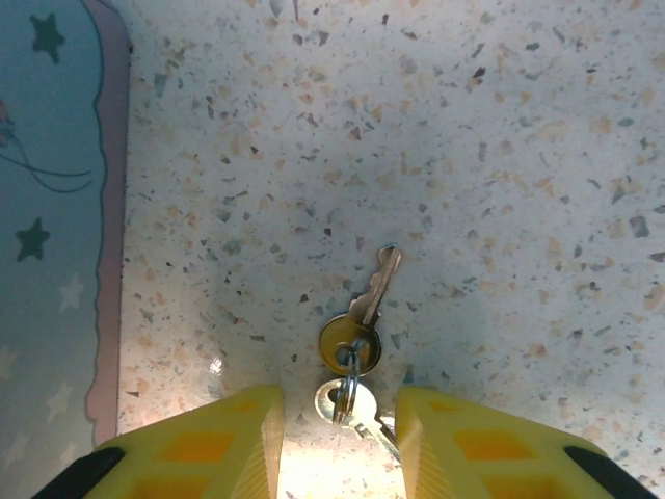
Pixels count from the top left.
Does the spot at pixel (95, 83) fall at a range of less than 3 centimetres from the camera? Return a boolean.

False

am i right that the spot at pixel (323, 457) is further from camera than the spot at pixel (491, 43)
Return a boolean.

True

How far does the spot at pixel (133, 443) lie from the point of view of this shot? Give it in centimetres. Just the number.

6.5

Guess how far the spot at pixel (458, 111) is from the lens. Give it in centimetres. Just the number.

7.9

